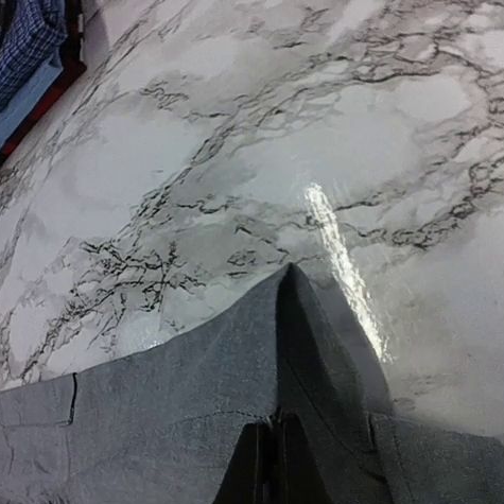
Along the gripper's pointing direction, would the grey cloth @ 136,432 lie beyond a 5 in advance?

no

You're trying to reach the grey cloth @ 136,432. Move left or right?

left

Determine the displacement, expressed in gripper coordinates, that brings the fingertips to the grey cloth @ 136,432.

left by 2.6 in, then down by 2.9 in, then forward by 2.0 in

